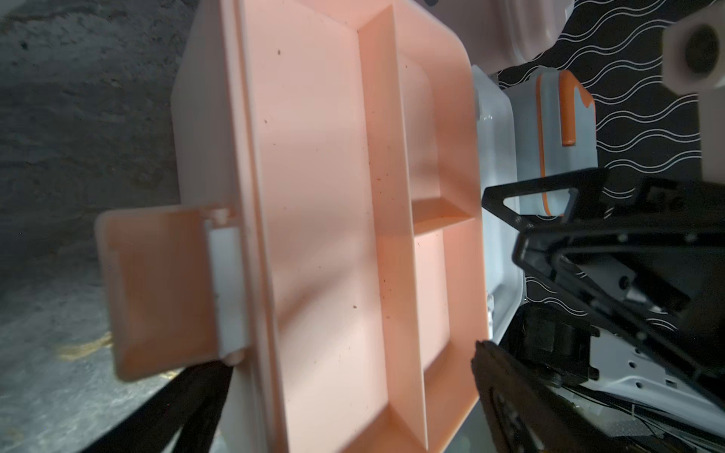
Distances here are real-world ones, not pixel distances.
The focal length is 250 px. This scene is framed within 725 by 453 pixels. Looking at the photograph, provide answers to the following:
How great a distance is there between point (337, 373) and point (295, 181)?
9.7cm

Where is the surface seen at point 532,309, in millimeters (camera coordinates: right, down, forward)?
(258, 130, 372)

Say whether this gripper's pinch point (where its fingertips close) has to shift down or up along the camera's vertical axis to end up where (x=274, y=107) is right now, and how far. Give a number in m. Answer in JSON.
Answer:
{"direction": "up", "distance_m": 0.093}

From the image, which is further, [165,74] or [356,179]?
[165,74]

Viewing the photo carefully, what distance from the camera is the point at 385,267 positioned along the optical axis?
144mm

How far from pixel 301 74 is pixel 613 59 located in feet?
2.07

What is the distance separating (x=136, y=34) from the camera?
0.507ft

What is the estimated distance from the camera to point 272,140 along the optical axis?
0.347 feet

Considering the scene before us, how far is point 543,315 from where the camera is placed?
0.36 meters

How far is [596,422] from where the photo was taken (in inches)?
21.91

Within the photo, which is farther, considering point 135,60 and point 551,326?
point 551,326

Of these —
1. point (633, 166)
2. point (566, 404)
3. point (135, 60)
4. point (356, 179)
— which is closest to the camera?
point (566, 404)

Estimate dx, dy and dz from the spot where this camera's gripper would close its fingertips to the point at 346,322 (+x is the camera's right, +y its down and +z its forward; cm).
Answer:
(-0.6, 0.4, 4.2)

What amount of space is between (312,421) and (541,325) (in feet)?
1.21

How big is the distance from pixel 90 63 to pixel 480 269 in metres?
0.26

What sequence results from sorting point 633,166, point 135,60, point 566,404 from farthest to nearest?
point 633,166, point 135,60, point 566,404

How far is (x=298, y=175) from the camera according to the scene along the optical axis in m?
0.11

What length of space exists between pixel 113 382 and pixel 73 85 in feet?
0.52

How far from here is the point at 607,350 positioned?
1.039ft

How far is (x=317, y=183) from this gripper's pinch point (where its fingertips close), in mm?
71

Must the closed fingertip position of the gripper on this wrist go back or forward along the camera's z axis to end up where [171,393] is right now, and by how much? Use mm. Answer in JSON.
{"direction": "back", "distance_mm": 26}

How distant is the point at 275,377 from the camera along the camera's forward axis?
71 mm

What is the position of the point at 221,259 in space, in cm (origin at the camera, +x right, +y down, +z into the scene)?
(-3.8, 1.2, 7.0)

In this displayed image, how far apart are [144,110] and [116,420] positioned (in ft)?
0.56

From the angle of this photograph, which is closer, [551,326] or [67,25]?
[67,25]

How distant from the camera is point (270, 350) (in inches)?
2.80

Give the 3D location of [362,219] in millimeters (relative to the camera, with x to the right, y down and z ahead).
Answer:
(3, 2, 137)
